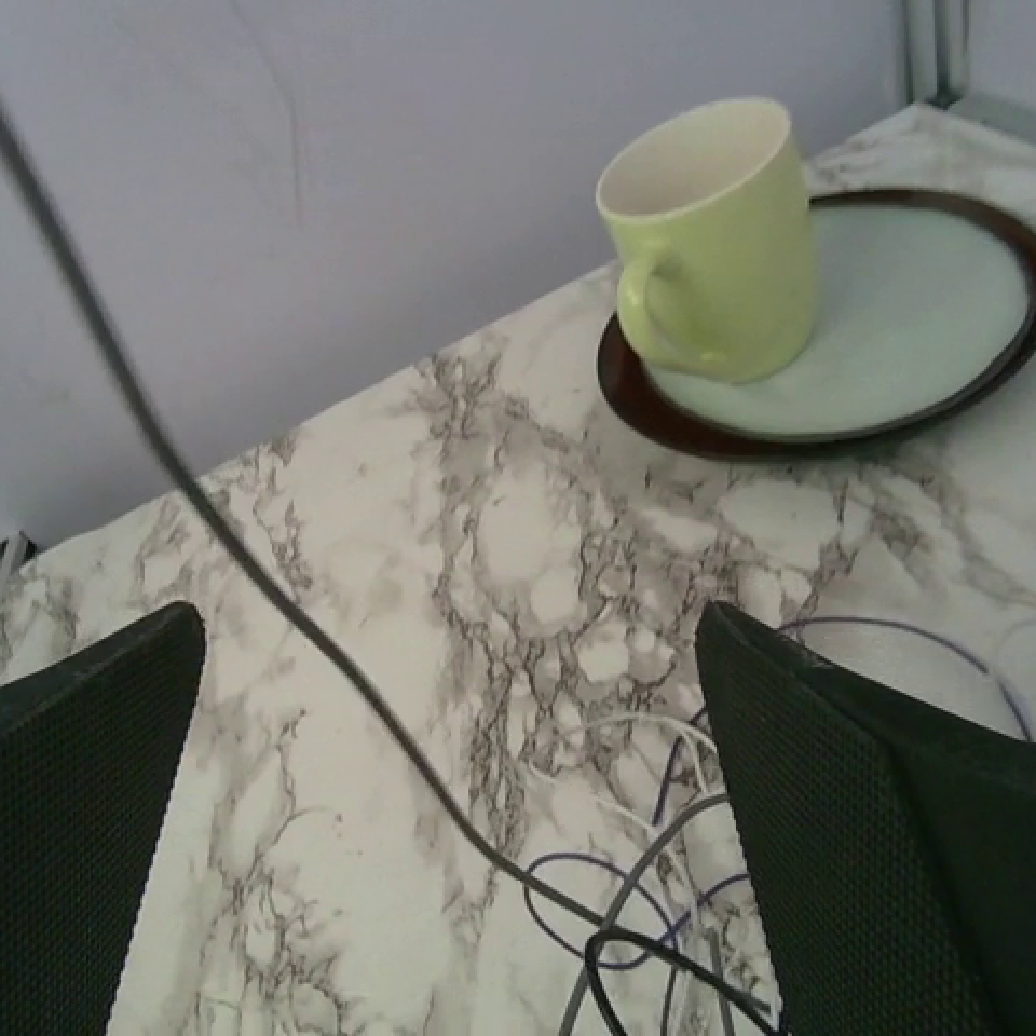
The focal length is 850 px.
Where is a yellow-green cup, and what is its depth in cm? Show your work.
Pixel: (750, 303)
Edge pixels: (686, 112), (737, 381)
Span in pixels = √((737 - 686)² + (381 - 112)²) = 274 px
Actual span ≈ 12.1 cm
Distance from the camera = focal length · actual span / span in pixels = 850 · 12.1 / 274 = 37.5 cm
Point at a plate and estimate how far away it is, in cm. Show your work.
Pixel: (937, 281)
Edge pixels: (659, 440), (1023, 225)
Span in pixels = √((1023 - 659)² + (440 - 225)²) = 423 px
Actual span ≈ 19.0 cm
Distance from the camera = focal length · actual span / span in pixels = 850 · 19.0 / 423 = 38.2 cm
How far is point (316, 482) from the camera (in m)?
0.525
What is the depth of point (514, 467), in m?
0.457
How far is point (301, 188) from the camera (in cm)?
53.2
